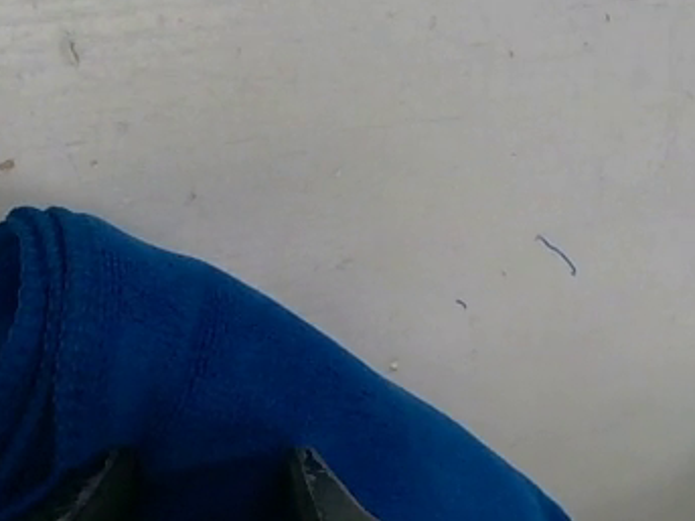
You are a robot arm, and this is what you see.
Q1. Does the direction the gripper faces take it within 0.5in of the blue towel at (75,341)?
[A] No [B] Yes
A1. A

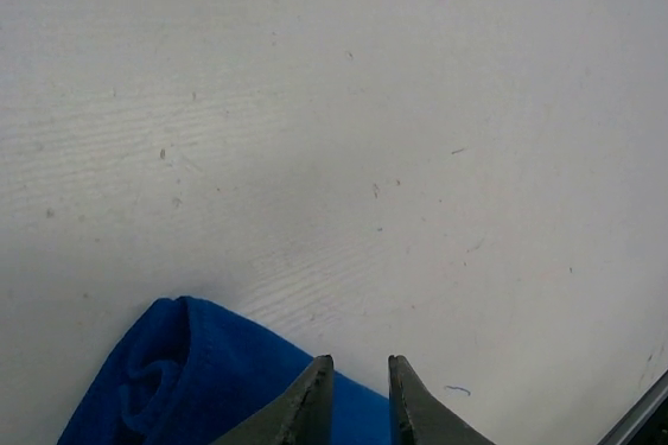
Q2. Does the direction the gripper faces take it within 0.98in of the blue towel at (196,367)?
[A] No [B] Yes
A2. A

